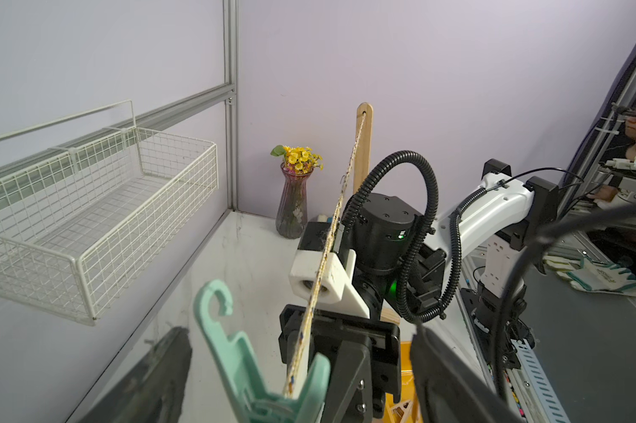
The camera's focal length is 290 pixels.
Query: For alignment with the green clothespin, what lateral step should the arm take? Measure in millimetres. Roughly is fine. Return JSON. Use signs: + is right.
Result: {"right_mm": -9}
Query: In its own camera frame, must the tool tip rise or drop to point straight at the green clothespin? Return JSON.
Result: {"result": "down"}
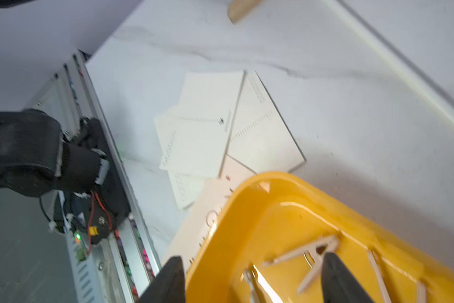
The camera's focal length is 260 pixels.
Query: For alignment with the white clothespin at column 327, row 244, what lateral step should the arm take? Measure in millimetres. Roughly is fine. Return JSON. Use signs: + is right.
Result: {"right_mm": 71}
